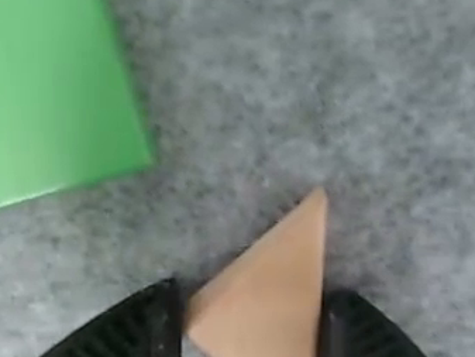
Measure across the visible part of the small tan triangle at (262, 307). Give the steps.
True size ≈ 2.5 cm
Endpoints: (187, 302), (321, 311)
Apparent size = √((321 − 187)² + (311 − 302)²) = 134 px
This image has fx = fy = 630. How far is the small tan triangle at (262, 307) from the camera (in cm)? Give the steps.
Depth = focal length × true size ÷ apparent size = 630 × 2.5 ÷ 134 = 11.8 cm
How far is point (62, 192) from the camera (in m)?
0.107
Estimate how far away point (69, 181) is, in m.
0.106
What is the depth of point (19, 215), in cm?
11.7
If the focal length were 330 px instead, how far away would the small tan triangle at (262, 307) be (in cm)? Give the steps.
Depth = focal length × true size ÷ apparent size = 330 × 2.5 ÷ 134 = 6.2 cm
